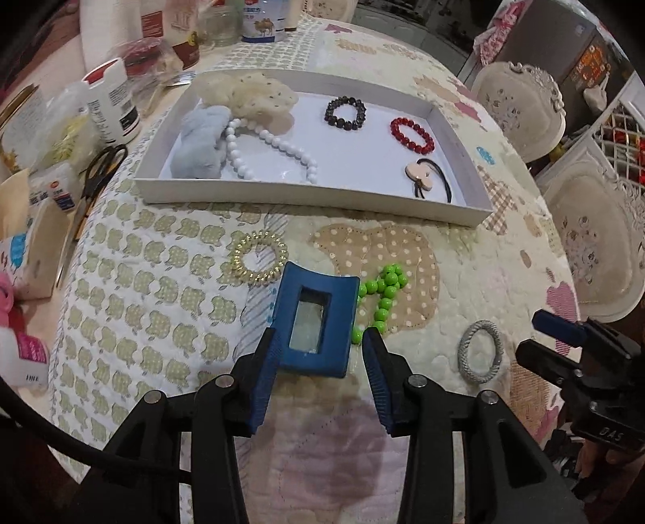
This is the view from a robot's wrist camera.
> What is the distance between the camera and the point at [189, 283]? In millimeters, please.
158 millimeters from the camera.
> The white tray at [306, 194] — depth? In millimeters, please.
I'd say 178 millimeters.
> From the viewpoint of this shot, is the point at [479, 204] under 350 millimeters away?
Yes.
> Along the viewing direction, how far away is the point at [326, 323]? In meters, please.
About 0.143 meters from the camera.
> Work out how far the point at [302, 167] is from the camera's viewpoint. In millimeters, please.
214 millimeters from the camera.
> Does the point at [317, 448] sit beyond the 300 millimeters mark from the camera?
No.
